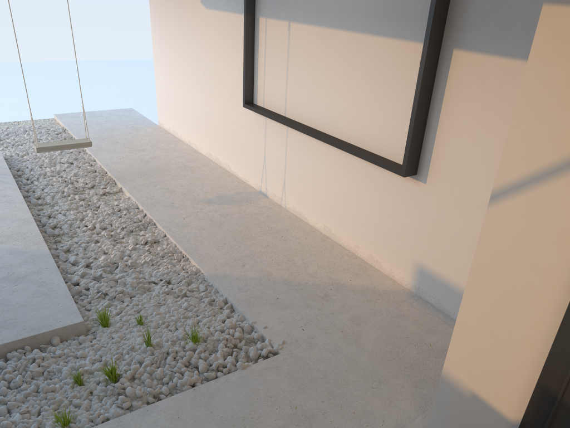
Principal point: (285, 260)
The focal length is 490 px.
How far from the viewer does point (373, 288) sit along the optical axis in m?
3.23

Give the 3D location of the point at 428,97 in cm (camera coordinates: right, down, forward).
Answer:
(80, -90, 273)

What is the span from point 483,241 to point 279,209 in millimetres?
2705

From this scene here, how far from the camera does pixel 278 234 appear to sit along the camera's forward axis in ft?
12.7

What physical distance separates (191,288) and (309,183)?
134 centimetres

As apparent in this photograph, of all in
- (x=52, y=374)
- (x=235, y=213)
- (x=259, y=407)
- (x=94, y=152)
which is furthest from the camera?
(x=94, y=152)

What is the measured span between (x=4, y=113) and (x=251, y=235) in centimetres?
783

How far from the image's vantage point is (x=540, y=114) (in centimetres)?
143

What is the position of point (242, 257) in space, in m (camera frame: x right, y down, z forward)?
(-0.30, -0.02, 3.50)

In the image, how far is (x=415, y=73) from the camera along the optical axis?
2.77 metres

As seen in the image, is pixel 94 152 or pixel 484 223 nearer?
pixel 484 223

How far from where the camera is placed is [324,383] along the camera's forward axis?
8.01 ft

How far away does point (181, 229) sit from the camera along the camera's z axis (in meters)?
3.84

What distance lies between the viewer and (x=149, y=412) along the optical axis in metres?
2.22

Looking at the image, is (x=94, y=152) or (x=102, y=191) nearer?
(x=102, y=191)

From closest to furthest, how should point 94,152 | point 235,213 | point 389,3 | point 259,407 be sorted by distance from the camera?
1. point 259,407
2. point 389,3
3. point 235,213
4. point 94,152

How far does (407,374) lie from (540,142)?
56.3 inches

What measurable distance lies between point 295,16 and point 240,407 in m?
2.76

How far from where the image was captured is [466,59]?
8.21 feet

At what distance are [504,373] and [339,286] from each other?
5.09 ft

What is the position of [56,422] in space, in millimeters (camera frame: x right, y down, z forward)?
(-1017, 719, 2188)

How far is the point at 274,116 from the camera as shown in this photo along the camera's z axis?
12.9 ft
